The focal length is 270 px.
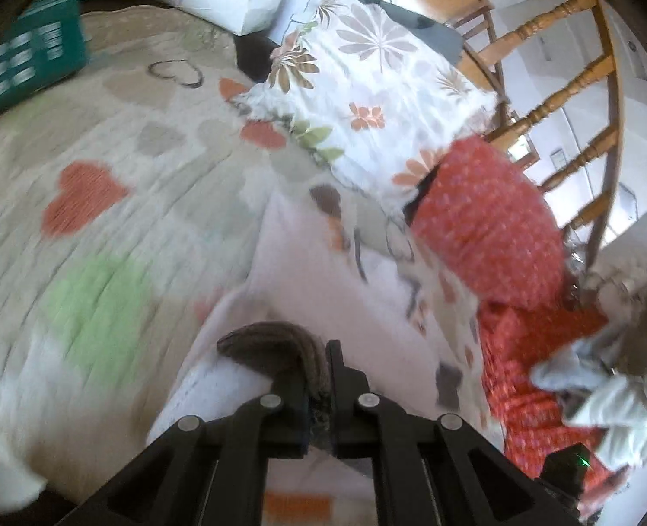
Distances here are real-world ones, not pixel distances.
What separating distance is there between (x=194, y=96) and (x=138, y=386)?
1.295ft

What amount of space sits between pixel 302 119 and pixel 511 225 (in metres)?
0.61

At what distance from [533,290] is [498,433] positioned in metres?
0.47

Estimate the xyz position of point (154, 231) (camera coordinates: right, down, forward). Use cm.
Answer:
(-14.5, -2.9, 19.6)

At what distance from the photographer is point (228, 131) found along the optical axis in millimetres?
337

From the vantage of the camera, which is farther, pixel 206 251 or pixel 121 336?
pixel 206 251

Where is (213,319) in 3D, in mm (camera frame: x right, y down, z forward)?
(-77, 39, 173)

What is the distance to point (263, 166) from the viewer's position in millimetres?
359

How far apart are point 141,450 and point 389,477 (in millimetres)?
167

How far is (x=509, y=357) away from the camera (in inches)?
25.26

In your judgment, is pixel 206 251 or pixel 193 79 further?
pixel 193 79

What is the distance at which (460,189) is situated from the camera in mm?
591

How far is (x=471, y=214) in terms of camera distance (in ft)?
2.04

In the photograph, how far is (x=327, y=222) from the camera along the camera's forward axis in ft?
1.28

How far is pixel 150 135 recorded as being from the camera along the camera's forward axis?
23.1 cm

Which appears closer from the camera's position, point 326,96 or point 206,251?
point 206,251

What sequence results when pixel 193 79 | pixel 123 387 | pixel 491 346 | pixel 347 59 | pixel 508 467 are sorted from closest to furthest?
pixel 508 467, pixel 123 387, pixel 193 79, pixel 347 59, pixel 491 346

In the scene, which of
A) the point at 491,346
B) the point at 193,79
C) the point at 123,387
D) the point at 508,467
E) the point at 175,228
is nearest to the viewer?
the point at 508,467

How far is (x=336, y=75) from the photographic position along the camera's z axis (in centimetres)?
41.1

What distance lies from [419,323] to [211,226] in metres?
0.35

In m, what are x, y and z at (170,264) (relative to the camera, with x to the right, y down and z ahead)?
(-0.127, 0.000, 0.194)

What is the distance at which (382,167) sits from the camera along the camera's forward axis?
1.601 feet

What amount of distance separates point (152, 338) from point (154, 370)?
2.3 centimetres
